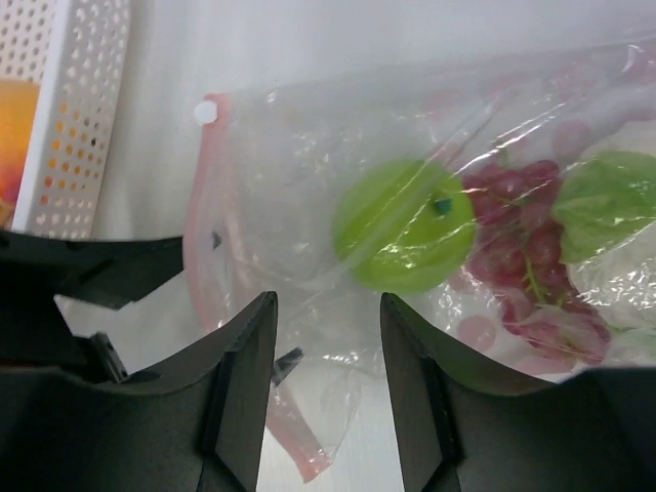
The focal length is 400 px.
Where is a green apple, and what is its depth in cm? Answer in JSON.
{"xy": [404, 228], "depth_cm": 22.6}
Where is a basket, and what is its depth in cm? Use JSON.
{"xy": [63, 45], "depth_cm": 22.3}
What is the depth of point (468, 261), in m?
0.26
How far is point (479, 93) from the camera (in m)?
0.28
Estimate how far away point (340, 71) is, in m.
0.29
